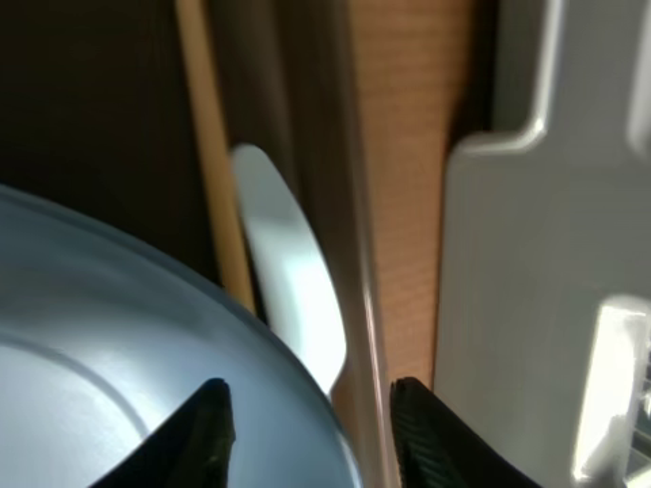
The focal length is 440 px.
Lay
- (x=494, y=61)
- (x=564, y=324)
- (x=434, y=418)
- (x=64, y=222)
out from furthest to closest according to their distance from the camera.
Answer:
(x=494, y=61)
(x=564, y=324)
(x=64, y=222)
(x=434, y=418)

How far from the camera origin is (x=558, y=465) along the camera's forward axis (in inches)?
5.11

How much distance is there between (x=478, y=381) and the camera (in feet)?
0.506

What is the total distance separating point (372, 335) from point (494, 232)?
0.171ft

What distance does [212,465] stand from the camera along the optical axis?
77 millimetres

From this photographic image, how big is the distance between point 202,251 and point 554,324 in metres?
0.101

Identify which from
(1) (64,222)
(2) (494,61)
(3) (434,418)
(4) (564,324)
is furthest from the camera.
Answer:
(2) (494,61)

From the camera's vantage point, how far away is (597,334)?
0.377 ft

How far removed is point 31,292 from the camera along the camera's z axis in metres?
0.095

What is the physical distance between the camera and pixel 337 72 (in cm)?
12.4

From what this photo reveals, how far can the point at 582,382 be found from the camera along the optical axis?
12.1cm

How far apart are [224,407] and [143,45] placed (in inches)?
3.27

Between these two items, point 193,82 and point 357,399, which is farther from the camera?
point 357,399

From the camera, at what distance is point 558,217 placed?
0.121 metres

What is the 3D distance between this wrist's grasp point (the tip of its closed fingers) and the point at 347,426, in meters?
0.066

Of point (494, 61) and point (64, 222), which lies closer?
point (64, 222)

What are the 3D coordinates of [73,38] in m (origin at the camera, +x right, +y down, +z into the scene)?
(-0.055, -0.045, 0.094)

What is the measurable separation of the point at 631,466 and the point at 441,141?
0.110 m

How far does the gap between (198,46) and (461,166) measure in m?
0.090

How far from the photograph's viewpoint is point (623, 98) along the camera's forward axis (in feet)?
0.338

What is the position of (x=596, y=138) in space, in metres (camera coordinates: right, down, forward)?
(0.066, -0.026, 0.109)

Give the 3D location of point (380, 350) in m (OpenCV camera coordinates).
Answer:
(0.019, 0.038, 0.157)

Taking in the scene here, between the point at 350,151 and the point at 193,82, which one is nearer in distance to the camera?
the point at 193,82

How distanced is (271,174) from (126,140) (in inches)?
1.47

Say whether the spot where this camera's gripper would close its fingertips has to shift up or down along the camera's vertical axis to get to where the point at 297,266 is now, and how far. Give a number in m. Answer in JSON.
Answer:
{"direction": "up", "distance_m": 0.027}

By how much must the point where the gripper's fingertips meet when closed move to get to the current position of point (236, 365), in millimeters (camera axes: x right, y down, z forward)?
(-18, -3, 14)

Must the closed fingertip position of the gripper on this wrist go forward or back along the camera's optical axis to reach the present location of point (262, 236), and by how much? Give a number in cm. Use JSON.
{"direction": "forward", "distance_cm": 2.7}
